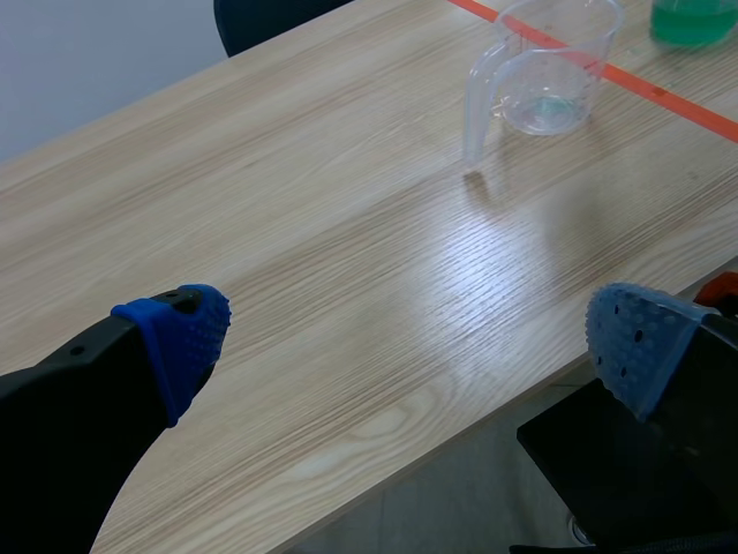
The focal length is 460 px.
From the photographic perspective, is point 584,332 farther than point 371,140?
No

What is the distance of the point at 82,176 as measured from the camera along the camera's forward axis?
20.34 inches

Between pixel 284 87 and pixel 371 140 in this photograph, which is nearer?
pixel 371 140

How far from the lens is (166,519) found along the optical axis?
0.884ft

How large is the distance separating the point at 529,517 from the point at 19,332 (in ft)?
2.90

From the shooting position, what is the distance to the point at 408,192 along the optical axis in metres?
0.39

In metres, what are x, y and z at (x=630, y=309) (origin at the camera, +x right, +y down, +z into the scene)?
(0.053, 0.005, 0.093)

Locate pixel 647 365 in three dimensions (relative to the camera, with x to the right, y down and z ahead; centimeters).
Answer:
(5.4, 1.6, 8.8)

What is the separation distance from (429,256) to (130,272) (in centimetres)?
26.7

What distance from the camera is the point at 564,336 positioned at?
28.8 cm

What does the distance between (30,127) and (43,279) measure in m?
0.33

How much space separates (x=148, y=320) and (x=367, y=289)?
260 mm

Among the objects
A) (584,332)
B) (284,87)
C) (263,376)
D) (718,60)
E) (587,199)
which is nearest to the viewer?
(584,332)

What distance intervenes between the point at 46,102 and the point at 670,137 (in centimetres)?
77.6

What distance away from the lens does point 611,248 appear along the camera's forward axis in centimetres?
31.8

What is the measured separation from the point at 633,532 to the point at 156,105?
0.71 meters

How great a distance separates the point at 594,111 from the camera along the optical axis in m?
0.41

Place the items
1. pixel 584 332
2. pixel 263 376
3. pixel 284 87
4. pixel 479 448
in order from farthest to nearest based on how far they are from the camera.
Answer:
1. pixel 479 448
2. pixel 284 87
3. pixel 263 376
4. pixel 584 332

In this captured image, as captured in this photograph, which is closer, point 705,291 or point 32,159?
point 705,291

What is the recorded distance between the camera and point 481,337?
29.9 centimetres

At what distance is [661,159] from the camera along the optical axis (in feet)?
1.17

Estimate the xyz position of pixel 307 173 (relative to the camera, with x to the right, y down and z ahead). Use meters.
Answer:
(-0.063, -0.108, 0.436)

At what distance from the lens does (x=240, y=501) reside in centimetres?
26.8
